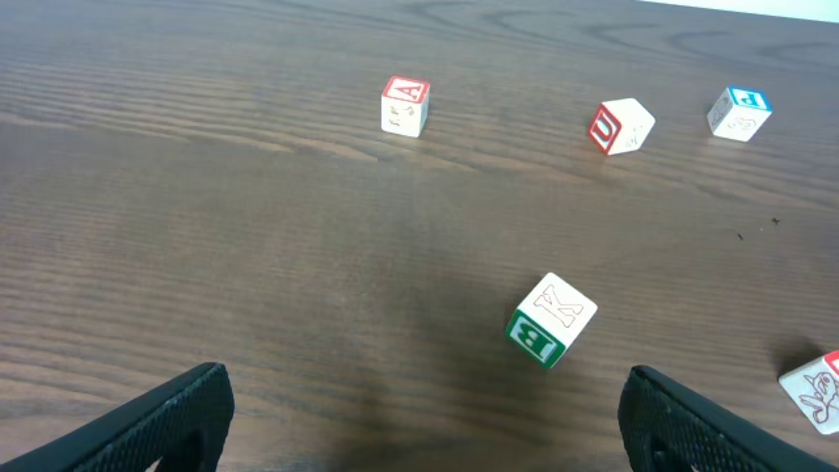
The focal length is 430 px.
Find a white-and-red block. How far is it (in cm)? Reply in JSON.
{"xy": [622, 125], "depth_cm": 30.9}
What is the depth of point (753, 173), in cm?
33.3
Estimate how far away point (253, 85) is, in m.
0.351
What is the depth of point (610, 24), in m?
0.477
